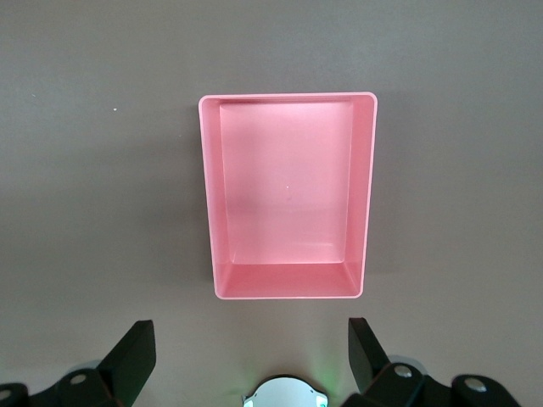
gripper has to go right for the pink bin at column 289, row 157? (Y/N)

Y.

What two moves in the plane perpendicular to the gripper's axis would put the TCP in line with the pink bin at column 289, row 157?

4.2 cm to the right, 9.4 cm up.

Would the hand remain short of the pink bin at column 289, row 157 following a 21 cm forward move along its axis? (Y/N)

Y.

